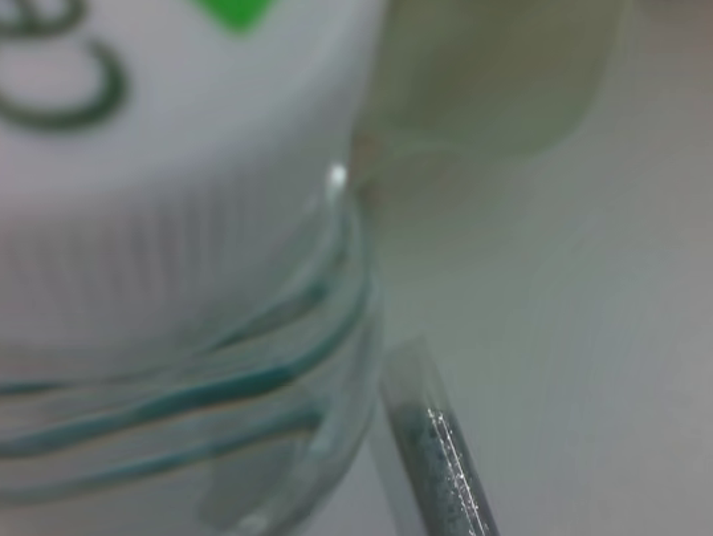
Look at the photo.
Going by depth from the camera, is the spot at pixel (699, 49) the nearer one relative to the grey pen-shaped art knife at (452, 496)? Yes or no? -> no
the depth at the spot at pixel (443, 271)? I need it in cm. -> 23
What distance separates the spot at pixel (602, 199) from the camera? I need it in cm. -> 25
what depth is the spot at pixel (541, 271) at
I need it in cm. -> 24
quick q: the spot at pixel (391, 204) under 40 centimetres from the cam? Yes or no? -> yes
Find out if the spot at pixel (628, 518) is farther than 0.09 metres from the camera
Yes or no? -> yes
